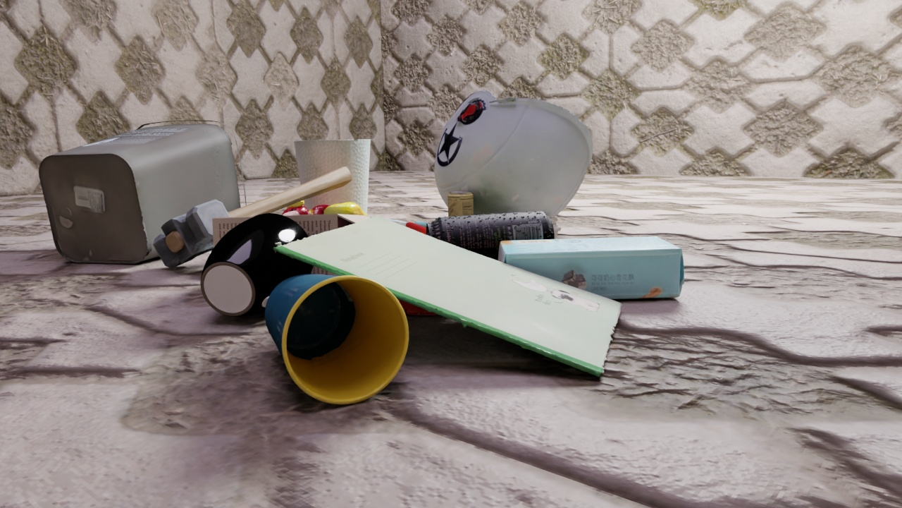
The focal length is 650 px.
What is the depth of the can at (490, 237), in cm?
71.4
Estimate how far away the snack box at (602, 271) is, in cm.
65.1
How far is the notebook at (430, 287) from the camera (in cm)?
53.1
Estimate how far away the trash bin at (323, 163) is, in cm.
115.3
